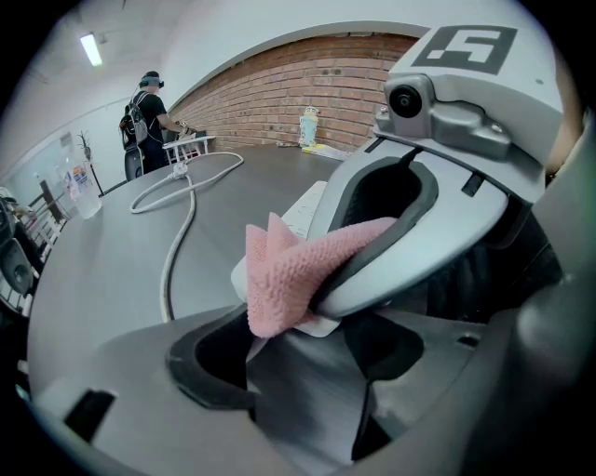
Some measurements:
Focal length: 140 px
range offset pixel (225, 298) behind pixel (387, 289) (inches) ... 2
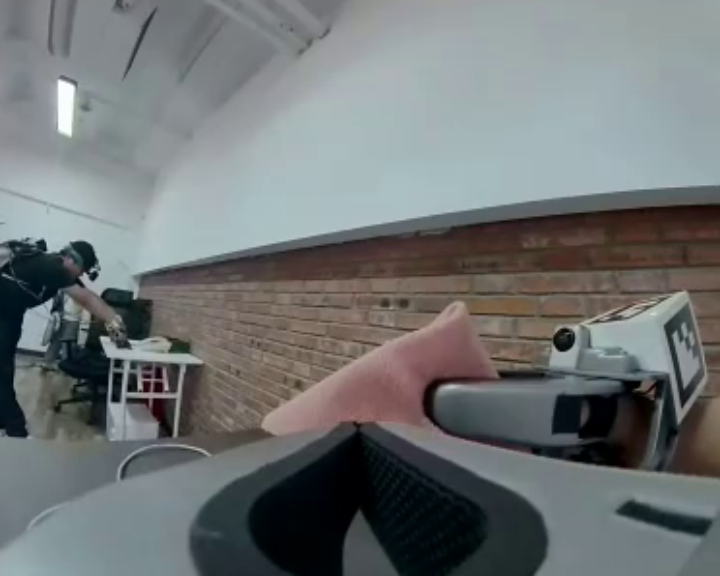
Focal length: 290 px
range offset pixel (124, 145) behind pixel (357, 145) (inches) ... 86
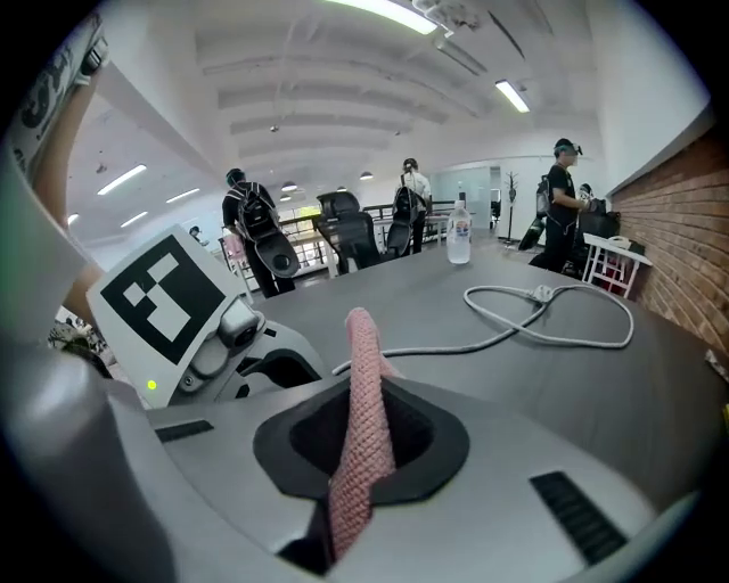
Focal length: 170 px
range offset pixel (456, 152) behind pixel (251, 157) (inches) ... 20
